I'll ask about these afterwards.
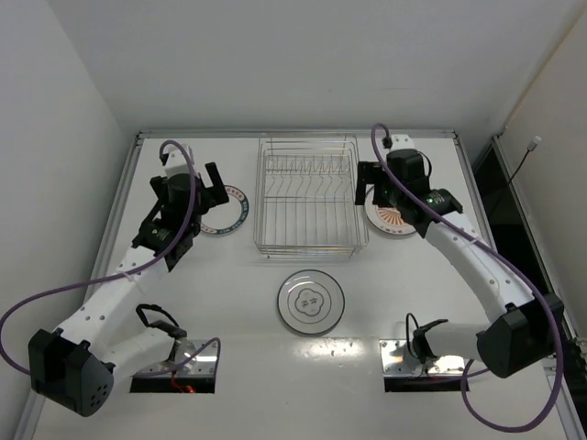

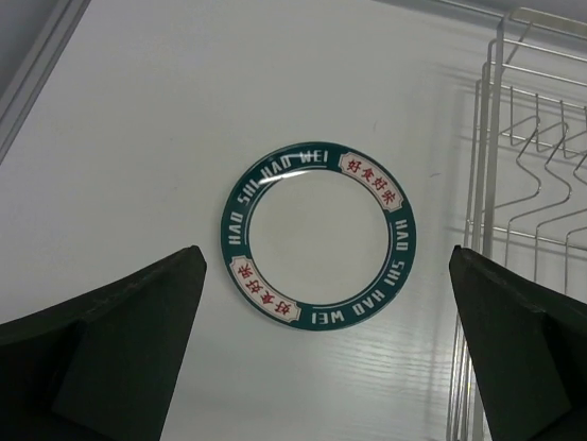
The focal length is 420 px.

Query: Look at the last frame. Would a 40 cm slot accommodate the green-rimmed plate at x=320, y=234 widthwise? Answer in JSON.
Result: {"answer": true}
